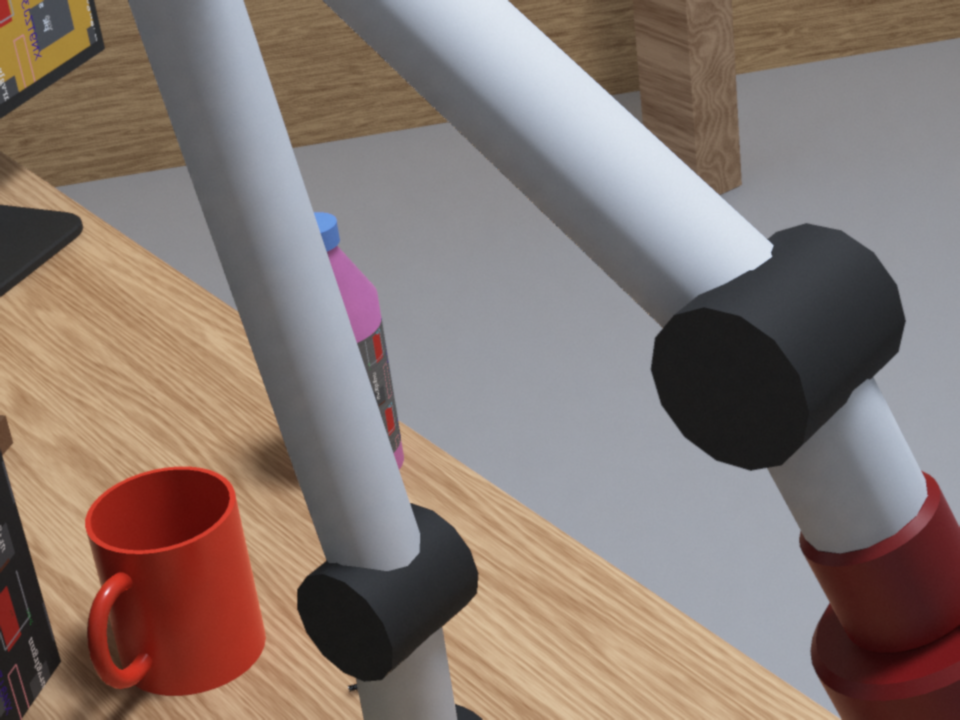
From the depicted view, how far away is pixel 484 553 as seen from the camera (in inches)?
45.17

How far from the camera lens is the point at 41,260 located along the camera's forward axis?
154.7 cm

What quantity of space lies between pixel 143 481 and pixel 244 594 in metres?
0.086

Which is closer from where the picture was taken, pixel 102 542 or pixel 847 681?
pixel 847 681

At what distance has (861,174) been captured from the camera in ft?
11.207

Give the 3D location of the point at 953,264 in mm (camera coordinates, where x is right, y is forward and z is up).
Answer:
(749, 3101, 151)

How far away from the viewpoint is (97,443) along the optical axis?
130.6 cm

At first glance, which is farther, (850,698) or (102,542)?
(102,542)

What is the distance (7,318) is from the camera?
1.479m

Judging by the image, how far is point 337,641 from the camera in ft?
2.946

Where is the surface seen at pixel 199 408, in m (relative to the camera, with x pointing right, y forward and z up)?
(-0.190, 1.330, -0.033)

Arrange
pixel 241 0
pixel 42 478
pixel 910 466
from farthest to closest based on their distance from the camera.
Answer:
pixel 42 478 > pixel 241 0 > pixel 910 466

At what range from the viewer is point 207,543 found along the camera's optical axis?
102.9 cm

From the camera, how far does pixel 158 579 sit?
40.43 inches

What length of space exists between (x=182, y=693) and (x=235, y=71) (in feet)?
1.334

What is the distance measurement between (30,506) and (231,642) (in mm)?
247

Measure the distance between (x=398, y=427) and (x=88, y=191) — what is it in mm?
2631

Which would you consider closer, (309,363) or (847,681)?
(847,681)

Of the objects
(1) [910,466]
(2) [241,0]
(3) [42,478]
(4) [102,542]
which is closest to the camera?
(1) [910,466]

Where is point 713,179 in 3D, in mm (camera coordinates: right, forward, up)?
(403, 3382, 311)

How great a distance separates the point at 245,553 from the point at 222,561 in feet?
0.088

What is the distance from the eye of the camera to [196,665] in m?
1.057

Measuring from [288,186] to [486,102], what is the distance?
0.603ft
